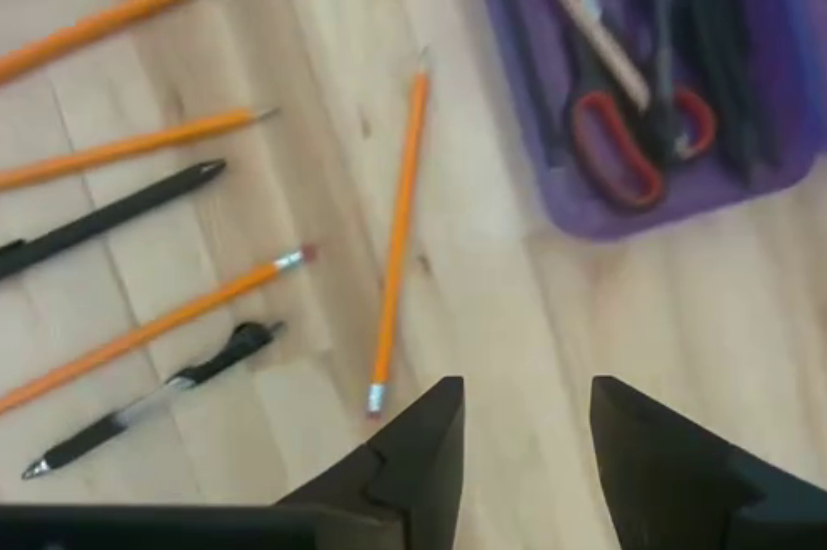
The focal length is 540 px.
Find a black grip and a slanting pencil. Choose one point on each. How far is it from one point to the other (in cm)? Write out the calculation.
Black grip: at (250, 335), depth ≈ 26.8 cm
Slanting pencil: at (421, 84), depth ≈ 27.0 cm
Difference across the image ≈ 15.1 cm
Depth difference = 27.0 − 26.8 = 0.2 cm
Distance = √(difference across the image² + depth difference²) = √(15.1² + 0.2²) = 15.1 cm
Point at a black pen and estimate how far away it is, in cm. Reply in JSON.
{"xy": [20, 252], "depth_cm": 25.3}
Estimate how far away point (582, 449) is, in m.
0.296
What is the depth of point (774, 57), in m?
0.280
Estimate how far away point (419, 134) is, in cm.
27.3
